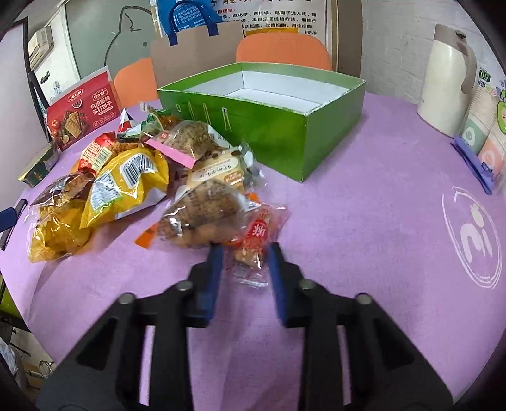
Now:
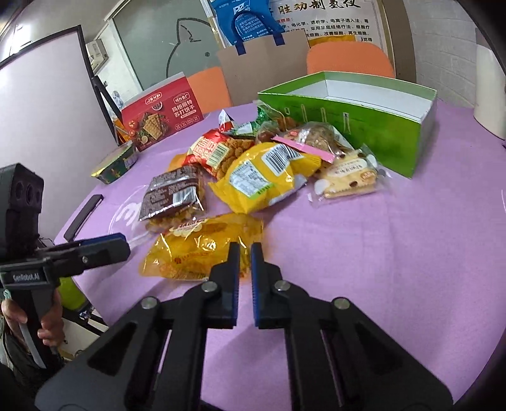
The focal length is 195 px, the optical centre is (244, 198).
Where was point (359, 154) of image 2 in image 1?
[234, 152]
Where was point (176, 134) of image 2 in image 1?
[93, 132]
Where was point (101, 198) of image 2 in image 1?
[25, 203]
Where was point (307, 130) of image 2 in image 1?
[176, 131]
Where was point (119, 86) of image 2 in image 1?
[60, 77]
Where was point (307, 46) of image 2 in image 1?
[241, 37]
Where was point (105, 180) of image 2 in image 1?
[30, 184]
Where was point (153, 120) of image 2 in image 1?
[73, 118]
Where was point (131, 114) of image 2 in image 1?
[54, 113]
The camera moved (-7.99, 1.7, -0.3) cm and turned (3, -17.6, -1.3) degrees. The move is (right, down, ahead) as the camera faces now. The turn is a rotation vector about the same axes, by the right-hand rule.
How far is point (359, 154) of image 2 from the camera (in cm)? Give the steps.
Same point in image 1: (234, 152)
Lens distortion: too large to triangulate
Depth: about 18.6 cm
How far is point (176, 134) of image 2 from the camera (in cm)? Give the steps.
Same point in image 1: (93, 132)
Lens distortion: too large to triangulate
Depth: about 51.5 cm
